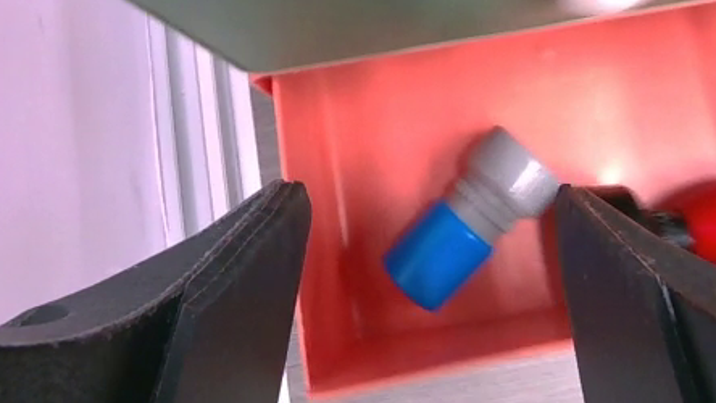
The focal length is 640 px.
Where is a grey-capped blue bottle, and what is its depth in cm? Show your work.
Pixel: (503, 187)
Edge pixels: (400, 287), (532, 154)
Apparent size = √((532 - 400)² + (287 - 154)²) = 187 px
True size ≈ 6.2 cm
Depth = focal length × true size / apparent size = 640 × 6.2 / 187 = 21.2 cm
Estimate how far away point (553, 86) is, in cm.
24.2
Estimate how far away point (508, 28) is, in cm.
16.8
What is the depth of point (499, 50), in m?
0.24
